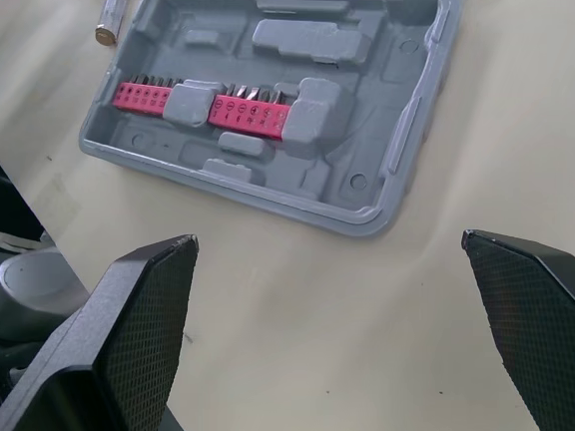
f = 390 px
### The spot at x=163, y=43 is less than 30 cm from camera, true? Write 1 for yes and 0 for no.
1

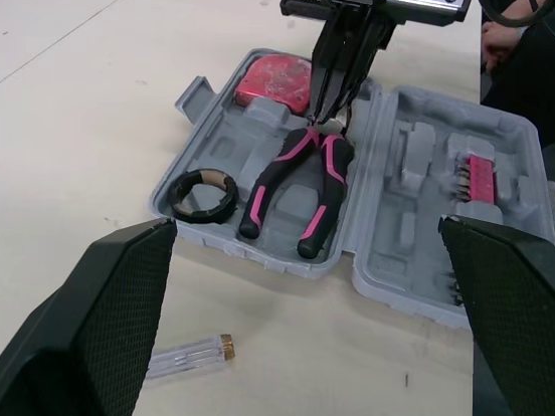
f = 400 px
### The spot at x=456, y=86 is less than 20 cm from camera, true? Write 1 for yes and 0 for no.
0

